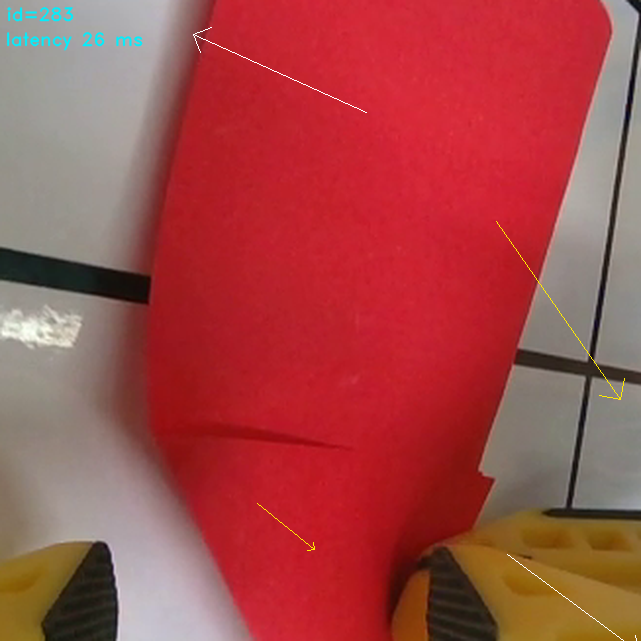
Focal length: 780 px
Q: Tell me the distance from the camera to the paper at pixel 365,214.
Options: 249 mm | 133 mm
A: 133 mm
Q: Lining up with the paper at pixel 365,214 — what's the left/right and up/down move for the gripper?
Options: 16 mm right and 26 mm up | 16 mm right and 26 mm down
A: 16 mm right and 26 mm up
